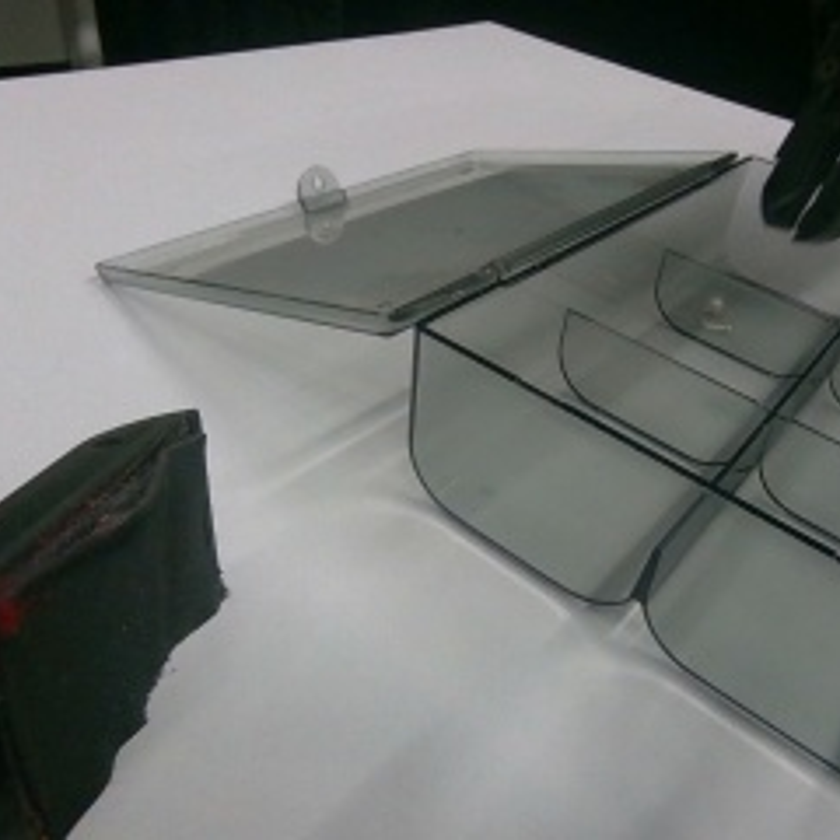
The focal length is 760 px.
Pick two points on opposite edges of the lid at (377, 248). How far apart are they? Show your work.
Physical size ≈ 15.2 cm
Edges: (107, 277), (622, 223)
Size in the image = √((622 − 107)² + (277 − 223)²) = 518 px
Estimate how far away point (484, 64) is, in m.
0.495
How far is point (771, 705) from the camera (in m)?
0.136
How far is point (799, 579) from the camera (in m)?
0.119
